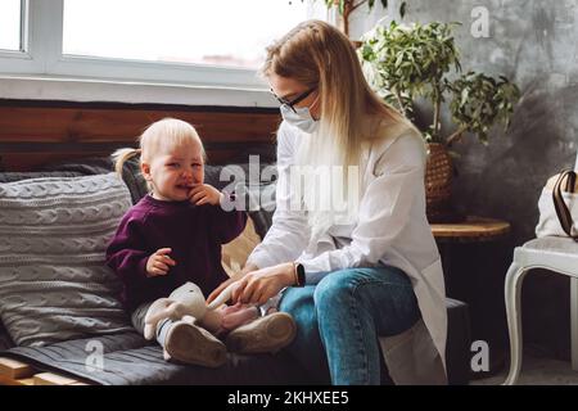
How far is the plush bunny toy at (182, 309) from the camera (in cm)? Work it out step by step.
Edge pixels: (147, 311), (229, 298)
Real size ≈ 18.9 cm
Size in pixels = sqrt((229 - 147)^2 + (311 - 298)^2) = 83 px
Focal length ≈ 890 px
Distance from the camera = focal length * real size / size in pixels = 890 * 18.9 / 83 = 202.7 cm
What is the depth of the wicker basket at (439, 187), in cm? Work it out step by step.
Edge pixels: (440, 142), (438, 221)
Real size ≈ 28.4 cm
Size in pixels = sqrt((440 - 438)^2 + (221 - 142)^2) = 79 px
Distance from the camera = focal length * real size / size in pixels = 890 * 28.4 / 79 = 319.9 cm
